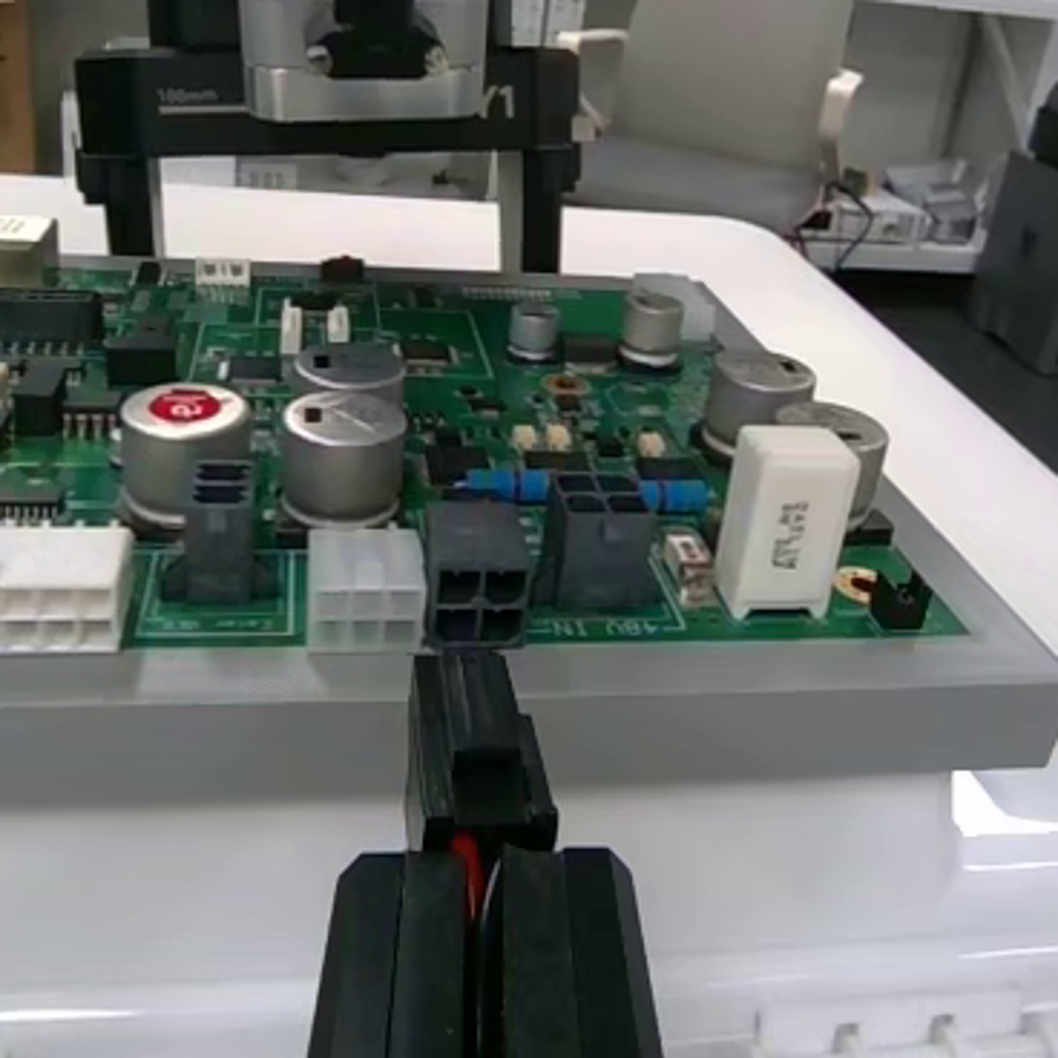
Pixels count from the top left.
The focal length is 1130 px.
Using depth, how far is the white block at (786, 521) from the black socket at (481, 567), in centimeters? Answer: 4.0 cm
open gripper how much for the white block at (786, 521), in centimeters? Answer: 1.6 cm
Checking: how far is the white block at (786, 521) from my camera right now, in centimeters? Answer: 14.4 cm
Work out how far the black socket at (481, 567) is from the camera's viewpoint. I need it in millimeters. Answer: 133 mm
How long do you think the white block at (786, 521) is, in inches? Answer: 1.0 in
